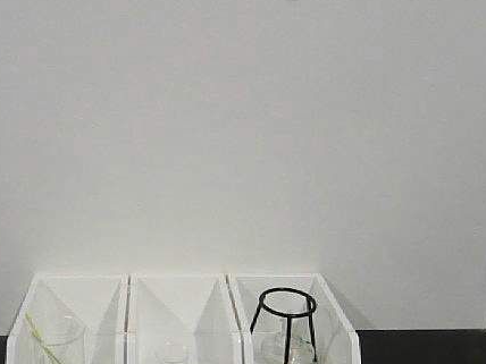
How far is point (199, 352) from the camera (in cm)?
90.6
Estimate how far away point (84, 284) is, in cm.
90.5
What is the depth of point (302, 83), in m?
0.798
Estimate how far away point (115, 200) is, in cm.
86.2
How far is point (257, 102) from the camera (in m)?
0.808
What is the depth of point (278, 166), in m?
0.844
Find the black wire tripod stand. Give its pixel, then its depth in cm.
(261, 305), 91.7 cm
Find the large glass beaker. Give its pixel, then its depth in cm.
(55, 341), 93.2 cm
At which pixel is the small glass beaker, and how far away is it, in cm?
(172, 358), 88.0 cm
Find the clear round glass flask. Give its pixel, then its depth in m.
(300, 358), 0.885 m
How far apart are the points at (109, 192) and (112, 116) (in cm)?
11.5
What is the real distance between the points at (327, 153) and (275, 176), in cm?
8.4
